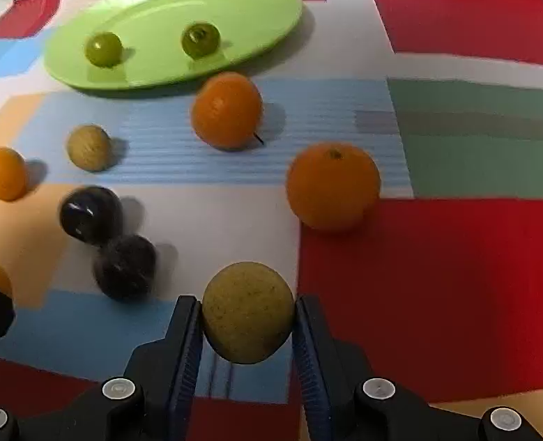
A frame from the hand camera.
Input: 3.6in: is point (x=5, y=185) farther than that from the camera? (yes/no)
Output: Yes.
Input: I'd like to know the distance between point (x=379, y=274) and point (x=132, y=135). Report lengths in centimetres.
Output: 16.6cm.
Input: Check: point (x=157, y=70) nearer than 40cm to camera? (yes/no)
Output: Yes.
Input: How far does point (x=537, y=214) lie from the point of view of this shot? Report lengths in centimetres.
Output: 19.0cm.
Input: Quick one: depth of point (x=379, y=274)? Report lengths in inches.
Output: 6.9in.
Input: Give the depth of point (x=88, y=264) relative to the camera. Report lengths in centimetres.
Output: 18.7cm.
